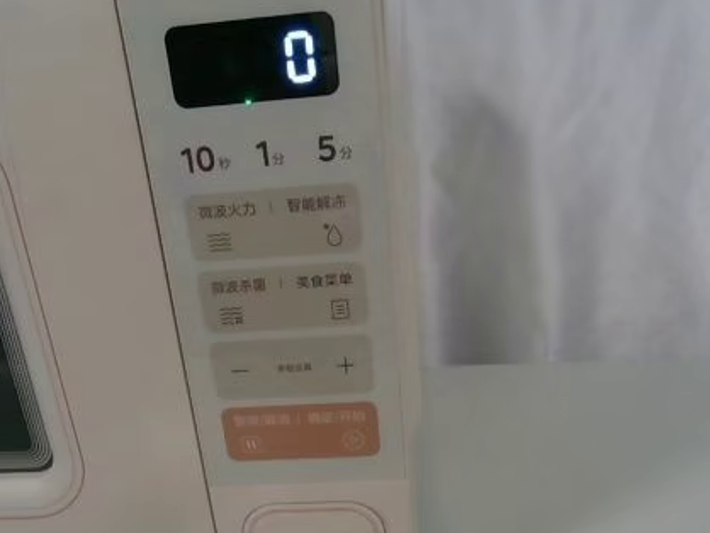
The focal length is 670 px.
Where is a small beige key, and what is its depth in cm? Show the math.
Position in the image: (281, 228)
Edge pixels: (189, 228), (359, 217)
Apparent span = √((359 - 189)² + (228 - 217)²) = 170 px
True span ≈ 5.7 cm
Distance from the camera = focal length · true span / apparent span = 670 · 5.7 / 170 = 22.5 cm
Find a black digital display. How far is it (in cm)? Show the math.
Position in the image: (248, 58)
Edge pixels: (171, 69), (335, 52)
Apparent span = √((335 - 171)² + (69 - 52)²) = 165 px
True span ≈ 5.1 cm
Distance from the camera = focal length · true span / apparent span = 670 · 5.1 / 165 = 20.7 cm
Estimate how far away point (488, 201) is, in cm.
54.4
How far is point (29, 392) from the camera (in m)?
0.260
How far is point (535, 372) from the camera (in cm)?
49.0
